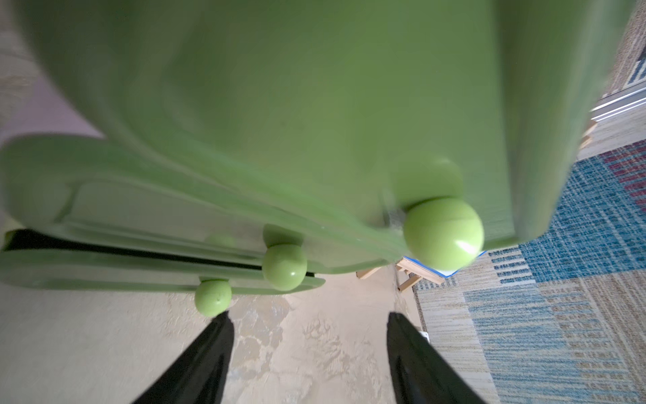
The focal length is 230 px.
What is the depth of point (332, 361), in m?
0.274
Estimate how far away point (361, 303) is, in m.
0.364
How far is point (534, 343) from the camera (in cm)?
47.0
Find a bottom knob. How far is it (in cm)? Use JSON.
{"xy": [212, 297], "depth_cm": 14.3}
